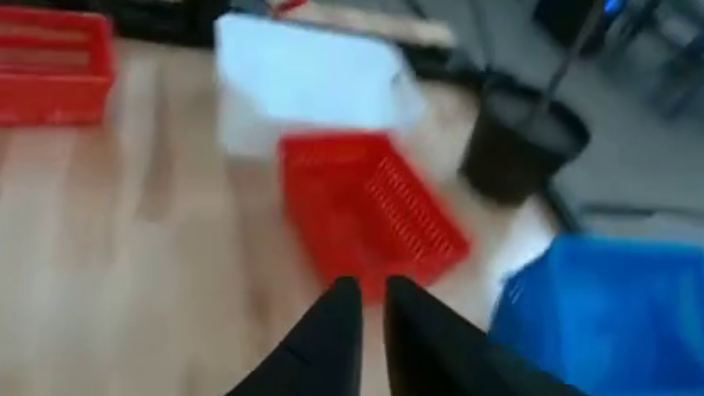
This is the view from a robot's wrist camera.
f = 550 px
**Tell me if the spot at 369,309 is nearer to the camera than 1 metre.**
Yes.

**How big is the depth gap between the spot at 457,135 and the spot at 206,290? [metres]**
~0.275 metres.

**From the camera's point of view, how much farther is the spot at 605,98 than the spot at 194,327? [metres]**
~2.905 metres.

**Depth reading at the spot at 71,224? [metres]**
~0.406 metres.

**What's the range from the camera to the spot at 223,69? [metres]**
~0.479 metres.

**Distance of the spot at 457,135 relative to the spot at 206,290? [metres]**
~0.389 metres.

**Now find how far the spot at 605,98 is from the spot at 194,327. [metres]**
~3.379 metres.

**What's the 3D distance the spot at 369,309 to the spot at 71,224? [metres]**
~0.237 metres.

